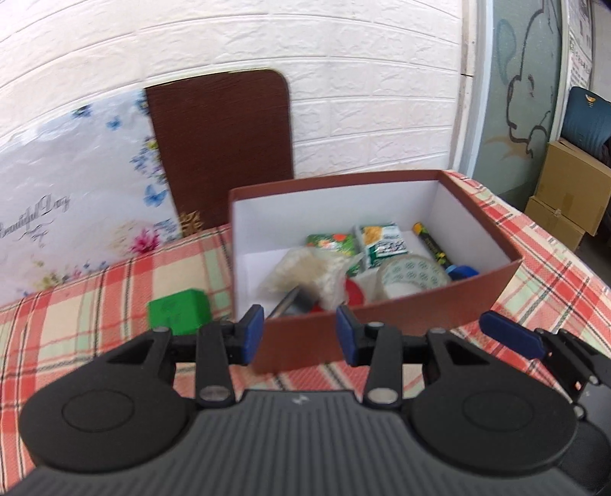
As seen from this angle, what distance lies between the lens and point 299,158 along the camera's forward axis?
478 mm

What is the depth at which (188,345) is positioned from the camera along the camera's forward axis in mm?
89

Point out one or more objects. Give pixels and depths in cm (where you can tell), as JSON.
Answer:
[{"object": "brown box", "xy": [420, 316], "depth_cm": 23.5}, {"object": "floral sheet", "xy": [76, 198], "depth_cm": 31.2}, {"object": "dark brown board", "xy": [222, 152], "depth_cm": 38.9}, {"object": "green block", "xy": [180, 311], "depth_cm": 28.9}, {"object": "tape roll", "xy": [411, 277], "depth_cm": 32.6}, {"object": "blue cap", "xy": [463, 272]}]

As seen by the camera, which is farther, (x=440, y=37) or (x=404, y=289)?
(x=440, y=37)

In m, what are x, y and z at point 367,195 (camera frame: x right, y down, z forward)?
(0.090, -0.066, 0.351)

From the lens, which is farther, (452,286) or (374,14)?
(374,14)

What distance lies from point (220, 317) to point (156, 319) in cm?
7.4

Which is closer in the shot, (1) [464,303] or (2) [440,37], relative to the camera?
(1) [464,303]

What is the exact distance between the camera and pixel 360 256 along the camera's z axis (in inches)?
12.68

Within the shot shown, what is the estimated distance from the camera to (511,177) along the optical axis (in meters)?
0.852

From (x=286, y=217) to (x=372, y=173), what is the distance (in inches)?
4.73

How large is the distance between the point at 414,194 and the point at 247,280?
0.248m

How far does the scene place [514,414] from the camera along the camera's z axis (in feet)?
0.141

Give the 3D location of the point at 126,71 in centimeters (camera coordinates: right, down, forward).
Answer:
(-22.6, -23.4, 27.5)

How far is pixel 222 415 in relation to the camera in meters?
0.054

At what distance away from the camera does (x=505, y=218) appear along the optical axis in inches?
17.01

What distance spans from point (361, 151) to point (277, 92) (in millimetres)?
220

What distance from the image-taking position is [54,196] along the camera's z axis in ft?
0.952
